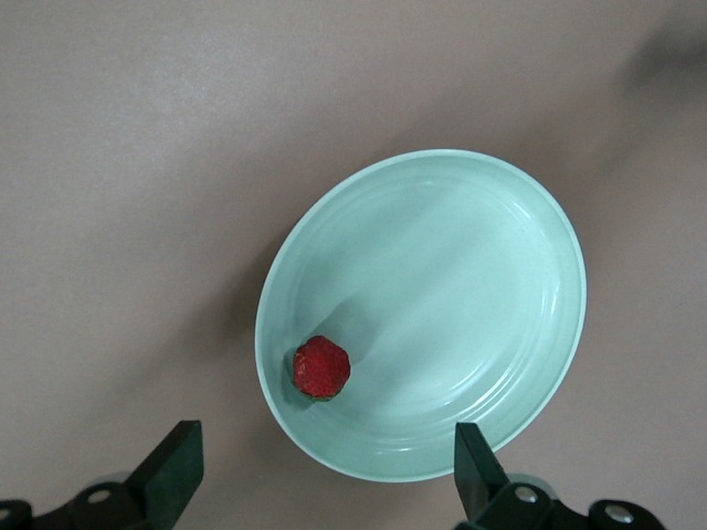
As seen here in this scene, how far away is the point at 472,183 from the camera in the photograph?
0.236 meters

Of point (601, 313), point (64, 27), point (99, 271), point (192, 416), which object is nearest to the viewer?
point (64, 27)

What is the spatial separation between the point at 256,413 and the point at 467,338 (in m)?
0.137

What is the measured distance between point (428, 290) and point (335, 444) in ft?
0.346

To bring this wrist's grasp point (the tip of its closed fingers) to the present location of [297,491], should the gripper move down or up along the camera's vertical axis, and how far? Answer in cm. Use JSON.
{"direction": "down", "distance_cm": 8.0}

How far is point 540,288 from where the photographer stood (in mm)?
267

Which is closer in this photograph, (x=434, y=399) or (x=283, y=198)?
(x=283, y=198)

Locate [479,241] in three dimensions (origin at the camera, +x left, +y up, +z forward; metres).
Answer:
(-0.073, 0.017, 0.254)

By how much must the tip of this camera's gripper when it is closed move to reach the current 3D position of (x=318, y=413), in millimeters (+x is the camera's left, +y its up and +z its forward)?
(12, -21, 84)

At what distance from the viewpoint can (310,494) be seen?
0.903 ft

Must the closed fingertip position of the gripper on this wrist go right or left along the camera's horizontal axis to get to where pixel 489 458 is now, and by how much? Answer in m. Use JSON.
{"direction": "right", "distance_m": 0.049}

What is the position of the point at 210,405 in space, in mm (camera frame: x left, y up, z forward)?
(84, -78, 244)

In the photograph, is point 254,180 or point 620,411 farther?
point 620,411

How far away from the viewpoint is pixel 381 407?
266 mm

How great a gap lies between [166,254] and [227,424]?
105 mm

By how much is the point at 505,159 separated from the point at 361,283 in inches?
4.40

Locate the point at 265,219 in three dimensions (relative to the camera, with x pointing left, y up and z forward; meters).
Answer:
(0.048, 0.027, 0.226)

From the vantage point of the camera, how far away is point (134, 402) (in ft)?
0.763

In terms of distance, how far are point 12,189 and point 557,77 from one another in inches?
11.36

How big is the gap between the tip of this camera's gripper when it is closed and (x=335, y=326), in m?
0.087

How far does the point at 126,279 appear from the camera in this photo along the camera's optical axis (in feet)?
0.709

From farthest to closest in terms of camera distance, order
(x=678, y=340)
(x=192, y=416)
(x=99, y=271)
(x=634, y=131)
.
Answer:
(x=678, y=340)
(x=634, y=131)
(x=192, y=416)
(x=99, y=271)

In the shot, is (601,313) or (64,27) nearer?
(64,27)

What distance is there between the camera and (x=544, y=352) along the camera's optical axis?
0.274 metres

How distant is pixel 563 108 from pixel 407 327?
160mm

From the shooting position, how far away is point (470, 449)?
0.128 meters

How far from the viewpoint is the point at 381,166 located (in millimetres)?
210
